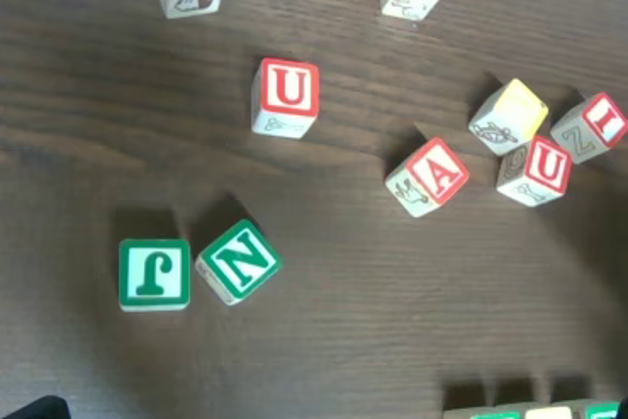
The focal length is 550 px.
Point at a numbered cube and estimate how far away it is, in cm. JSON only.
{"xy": [157, 260], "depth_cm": 24.7}
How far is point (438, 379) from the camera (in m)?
0.31
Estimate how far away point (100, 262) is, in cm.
26.8
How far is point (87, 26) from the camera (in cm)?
28.8
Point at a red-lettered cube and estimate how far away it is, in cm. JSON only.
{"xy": [285, 97], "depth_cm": 28.3}
